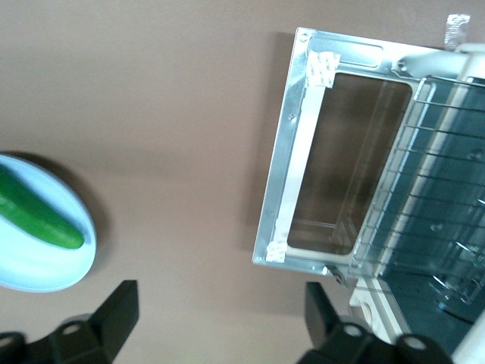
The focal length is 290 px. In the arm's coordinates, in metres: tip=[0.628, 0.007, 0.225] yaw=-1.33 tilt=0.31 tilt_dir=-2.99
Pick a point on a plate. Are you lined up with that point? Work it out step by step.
Plate: at (42, 270)
Going straight down, the gripper lands at: (243, 147)
Offset right in the picture ≈ -0.315 m
Offset up in the picture ≈ -0.194 m
Picture right, in the arm's axes = (cos(yaw), sin(yaw)) = (cos(-1.33), sin(-1.33)) = (0.238, -0.971)
Picture up, in the arm's axes = (-sin(yaw), cos(yaw)) = (0.971, 0.238)
Move = offset right × picture right + offset up × picture up = -0.315 × (0.238, -0.971) + (-0.194) × (0.971, 0.238) = (-0.263, 0.260) m
New position = tip + move = (0.628, 0.007) + (-0.263, 0.260) = (0.365, 0.267) m
Length of the move = √((-0.263)² + 0.260²) = 0.370 m
Lined up (within 0.02 m)? 0.370 ≥ 0.02, so no
